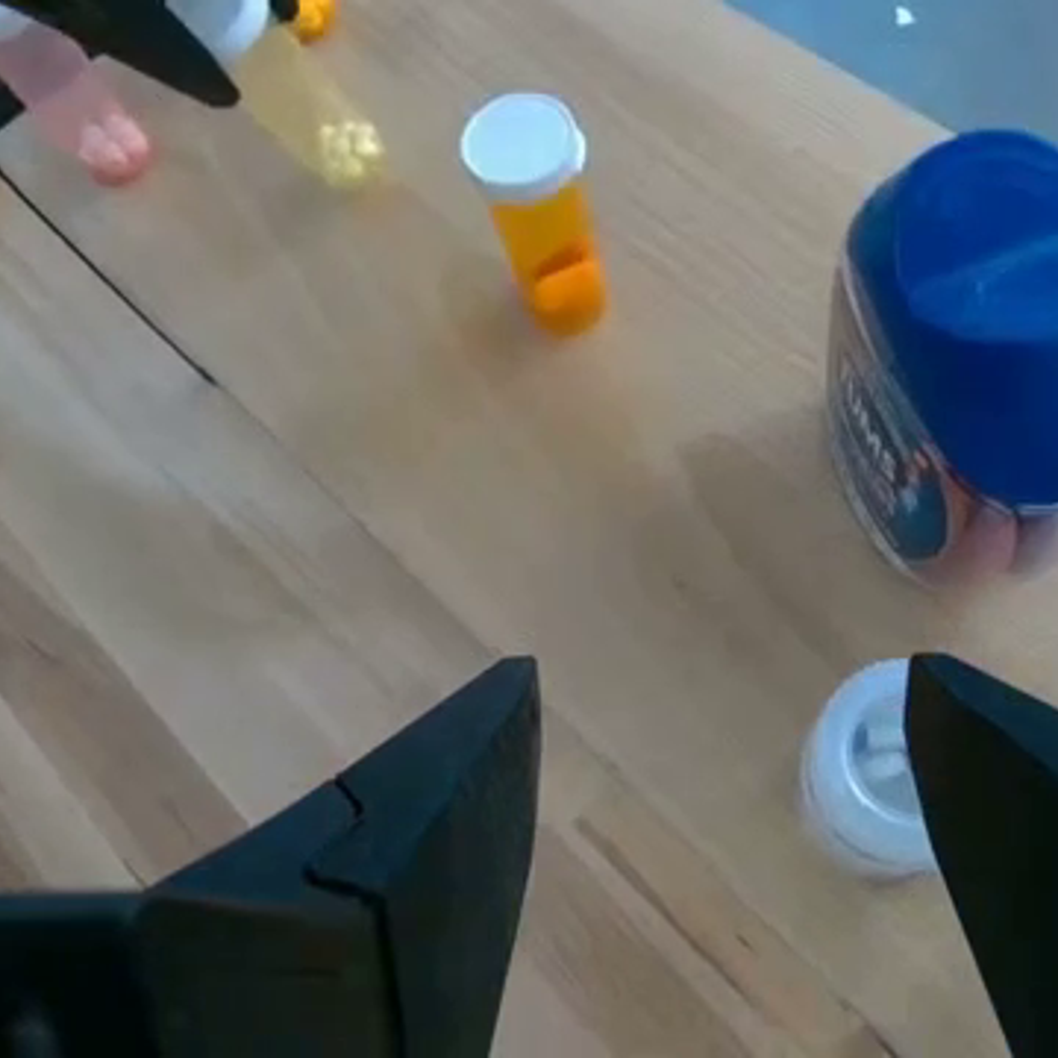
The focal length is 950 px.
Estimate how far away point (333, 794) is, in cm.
7.1
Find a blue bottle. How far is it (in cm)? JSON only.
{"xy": [1000, 336], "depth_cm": 14.5}
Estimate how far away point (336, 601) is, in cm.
40.3
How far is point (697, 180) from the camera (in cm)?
27.5
